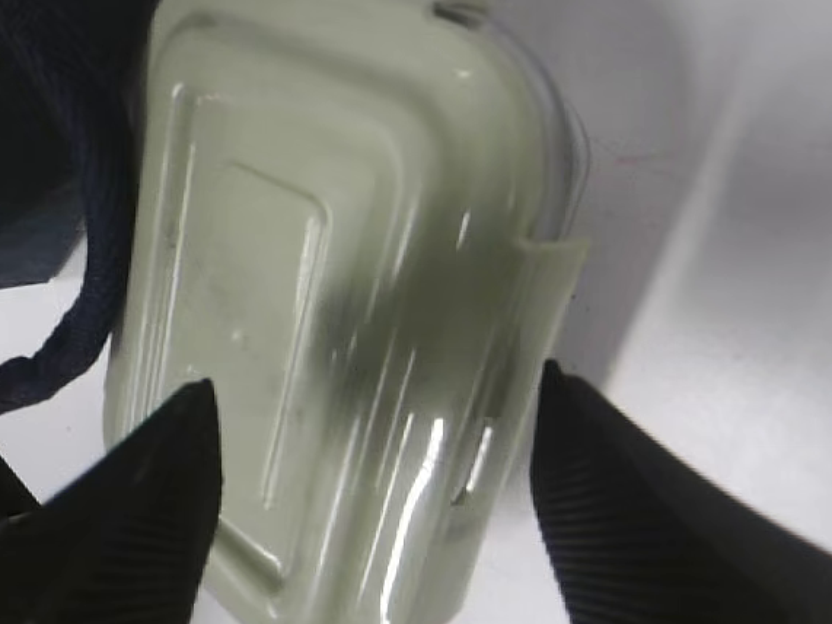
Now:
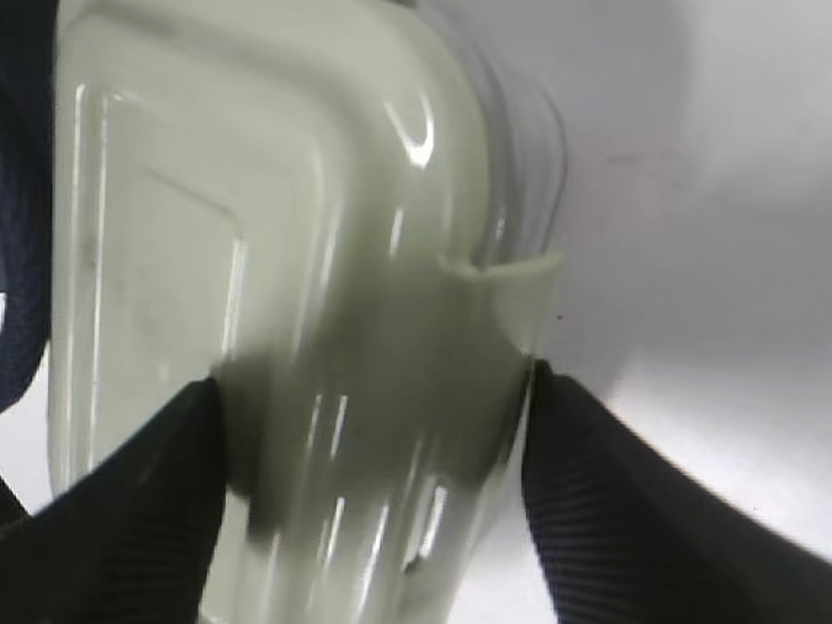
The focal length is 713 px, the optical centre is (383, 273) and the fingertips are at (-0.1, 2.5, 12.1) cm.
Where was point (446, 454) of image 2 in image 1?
[495, 400]
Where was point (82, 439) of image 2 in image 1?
[146, 406]
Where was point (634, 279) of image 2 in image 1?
[641, 262]
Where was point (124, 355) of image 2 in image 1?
[200, 323]
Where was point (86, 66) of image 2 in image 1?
[181, 71]
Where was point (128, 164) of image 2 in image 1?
[216, 156]
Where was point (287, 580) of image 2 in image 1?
[352, 506]
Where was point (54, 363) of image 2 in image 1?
[125, 336]
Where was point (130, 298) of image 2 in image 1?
[207, 273]
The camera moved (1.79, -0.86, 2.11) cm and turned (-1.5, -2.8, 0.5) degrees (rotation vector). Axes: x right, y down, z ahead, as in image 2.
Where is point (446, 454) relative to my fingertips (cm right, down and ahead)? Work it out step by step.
Same point in image 1: (495, 400)
Lens distortion: small
Without the rotation = (495, 400) rotated by (1.5, 2.8, -0.5) degrees = (531, 381)
Shift in x = 531 - 446 = 85 px
Pixels from centre = 531 - 383 = 148 px
Depth = (focal length · move right - pixels from centre · move ahead) / shift = (713 · 1.79 - 148 · 2.11) / 85 = (1276.27 - 312.28) / 85 = 963.99 / 85 = 11.3 cm
Right of the camera = (x - centre x) · depth / focal length = (446 - 383) · 11.3 / 713 = 1.0 cm
Down from the camera = (y - centre y) · depth / focal length = (454 - 273) · 11.3 / 713 = 2.9 cm
From the fingertips = (right, down, depth) - fingertips = (1.0, 2.9, 11.3) - (-0.1, 2.5, 12.1) = (1.1, 0.4, -0.8) cm
Is that point where the fingertips would close? yes
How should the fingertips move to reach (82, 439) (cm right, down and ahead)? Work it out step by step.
Same point in image 1: (146, 406)
Lens distortion: small
Without the rotation = (146, 406) rotated by (1.5, 2.8, -0.5) degrees = (186, 387)
Shift in x = 186 - 82 = 104 px
Pixels from centre = 186 - 383 = -197 px
Depth = (focal length · move right - pixels from centre · move ahead) / shift = (713 · 1.79 - (-197) · 2.11) / 104 = (1276.27 - (-415.67)) / 104 = 1691.94 / 104 = 16.3 cm
Right of the camera = (x - centre x) · depth / focal length = (82 - 383) · 16.3 / 713 = -6.9 cm
Down from the camera = (y - centre y) · depth / focal length = (439 - 273) · 16.3 / 713 = 3.8 cm
From the fingertips = (right, down, depth) - fingertips = (-6.9, 3.8, 16.3) - (-0.1, 2.5, 12.1) = (-6.8, 1.3, 4.2) cm
Is that point where the fingertips would close? no
